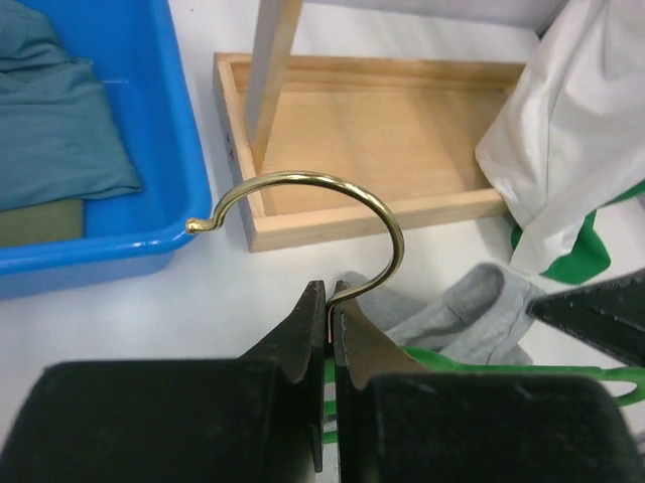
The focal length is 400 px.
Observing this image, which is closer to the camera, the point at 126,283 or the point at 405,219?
the point at 126,283

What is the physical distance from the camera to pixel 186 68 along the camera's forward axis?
1.637 feet

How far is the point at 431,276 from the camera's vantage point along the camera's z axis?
467 millimetres

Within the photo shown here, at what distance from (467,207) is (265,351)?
43.7 cm

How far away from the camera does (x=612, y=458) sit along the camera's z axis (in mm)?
29

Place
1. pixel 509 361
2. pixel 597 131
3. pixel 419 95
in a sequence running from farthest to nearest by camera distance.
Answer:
pixel 419 95, pixel 597 131, pixel 509 361

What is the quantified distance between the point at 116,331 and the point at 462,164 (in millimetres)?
471

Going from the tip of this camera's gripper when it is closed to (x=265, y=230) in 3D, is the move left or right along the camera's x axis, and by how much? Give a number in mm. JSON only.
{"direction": "left", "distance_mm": 60}

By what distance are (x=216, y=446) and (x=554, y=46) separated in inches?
21.05

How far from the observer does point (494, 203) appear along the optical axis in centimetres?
49.0

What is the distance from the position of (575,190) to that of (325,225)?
0.917 ft

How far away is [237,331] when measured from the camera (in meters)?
0.38

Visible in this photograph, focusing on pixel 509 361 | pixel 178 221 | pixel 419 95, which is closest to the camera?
pixel 178 221

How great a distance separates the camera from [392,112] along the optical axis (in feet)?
1.84

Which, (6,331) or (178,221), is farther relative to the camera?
(6,331)

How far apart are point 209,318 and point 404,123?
0.38 meters

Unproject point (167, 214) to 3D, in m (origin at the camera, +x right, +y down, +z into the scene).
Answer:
(-0.156, -0.027, 0.382)

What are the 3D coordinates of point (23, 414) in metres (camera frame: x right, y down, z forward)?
(-0.025, 0.014, 0.032)

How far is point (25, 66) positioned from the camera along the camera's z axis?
383mm

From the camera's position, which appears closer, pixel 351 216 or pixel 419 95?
pixel 351 216

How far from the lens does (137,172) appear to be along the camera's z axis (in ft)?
1.35

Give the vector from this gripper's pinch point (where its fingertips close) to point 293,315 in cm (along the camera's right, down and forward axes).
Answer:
(-1.0, 0.1, -4.2)

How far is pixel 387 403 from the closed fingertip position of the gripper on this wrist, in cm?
11.7

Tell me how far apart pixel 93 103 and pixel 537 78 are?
490 mm

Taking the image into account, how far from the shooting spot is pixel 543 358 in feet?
1.51

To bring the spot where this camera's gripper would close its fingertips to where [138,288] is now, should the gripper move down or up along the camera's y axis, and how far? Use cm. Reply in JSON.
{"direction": "down", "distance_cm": 2.4}

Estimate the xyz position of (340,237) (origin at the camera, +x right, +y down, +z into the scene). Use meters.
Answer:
(0.014, -0.005, 0.447)
